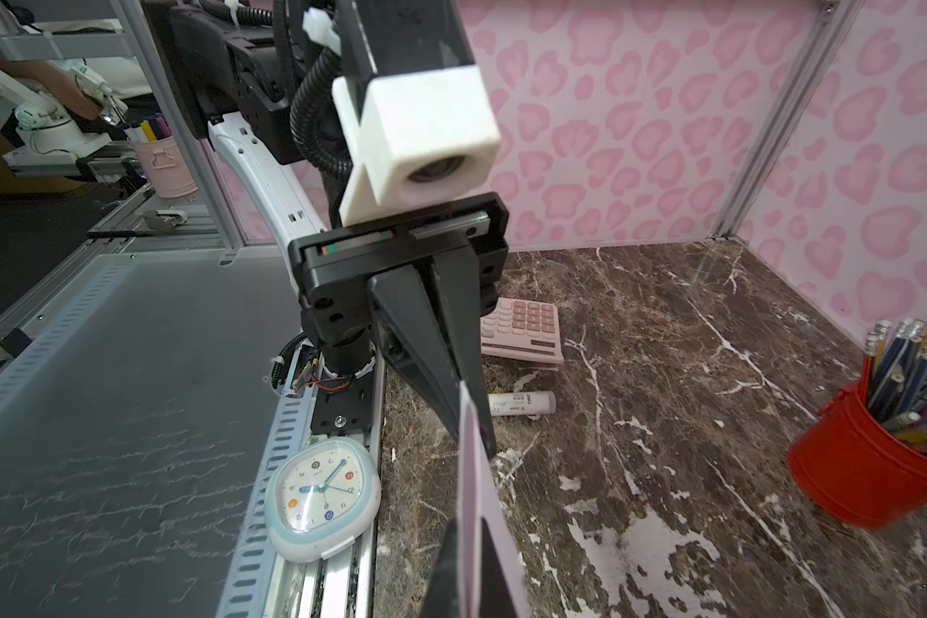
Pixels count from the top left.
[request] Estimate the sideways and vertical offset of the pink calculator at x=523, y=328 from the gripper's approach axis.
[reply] Aligning the claw with the pink calculator at x=523, y=328 in the tool frame takes 3.5 inches right and 7.3 inches down.
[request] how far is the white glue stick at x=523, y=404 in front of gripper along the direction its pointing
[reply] Along the gripper's pointing direction, the white glue stick at x=523, y=404 lies ahead of the fingertips by 10.9 inches.
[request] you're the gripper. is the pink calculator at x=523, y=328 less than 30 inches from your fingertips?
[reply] Yes
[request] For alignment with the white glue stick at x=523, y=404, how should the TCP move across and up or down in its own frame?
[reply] The alignment correction needed for the white glue stick at x=523, y=404 in the tool frame is 2.9 inches right and 8.5 inches down.
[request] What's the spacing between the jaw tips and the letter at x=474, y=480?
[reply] Measured from the fingertips, the letter at x=474, y=480 is 0.3 inches away.
